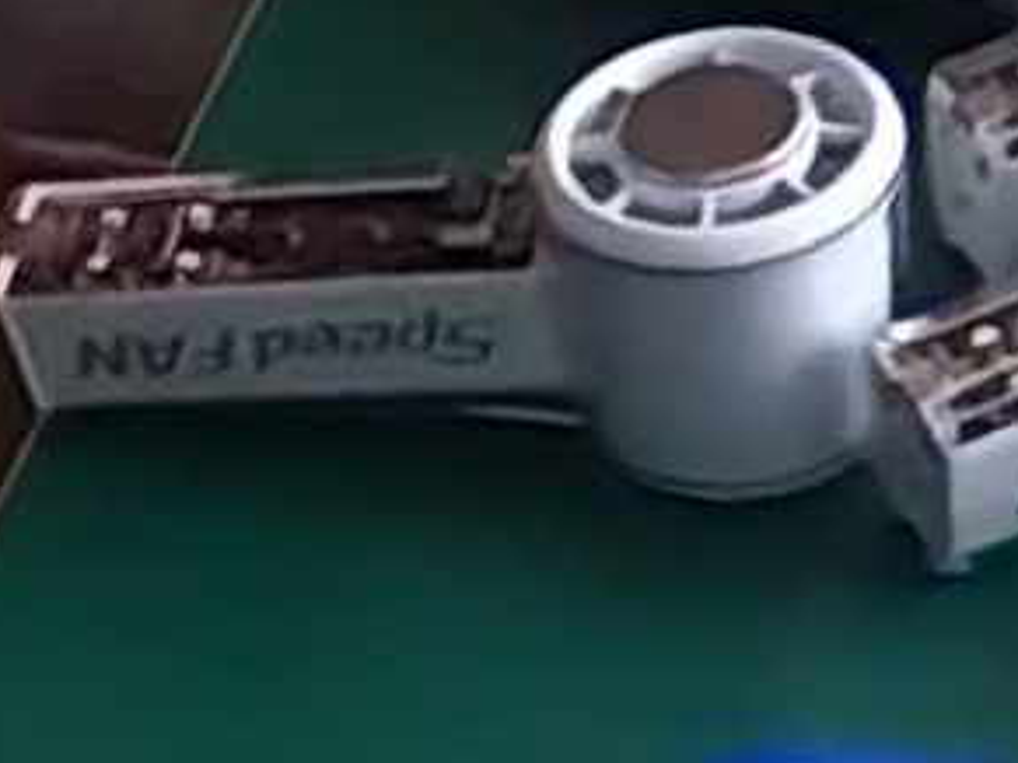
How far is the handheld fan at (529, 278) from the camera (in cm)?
41.7
